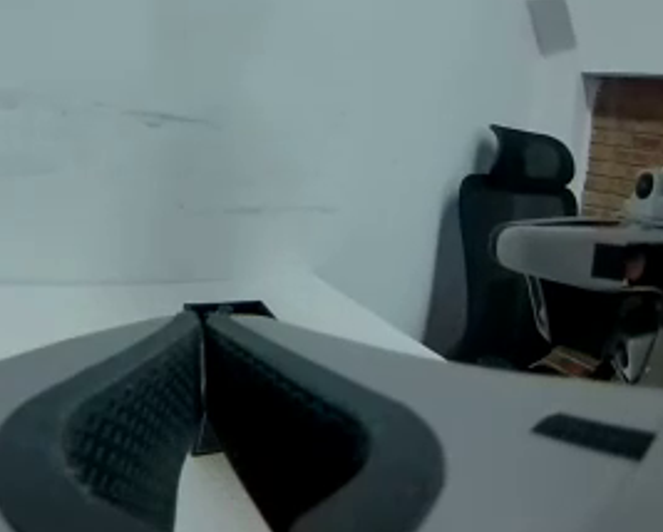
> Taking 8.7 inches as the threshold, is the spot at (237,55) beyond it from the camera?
Yes
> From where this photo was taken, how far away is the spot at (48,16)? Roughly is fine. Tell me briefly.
Depth: 13 inches.
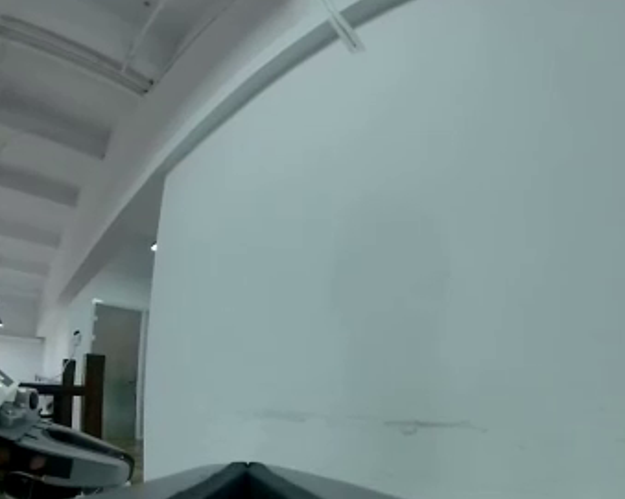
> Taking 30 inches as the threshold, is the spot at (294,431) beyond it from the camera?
No
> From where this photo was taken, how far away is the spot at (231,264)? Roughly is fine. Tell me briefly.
Depth: 30 inches.
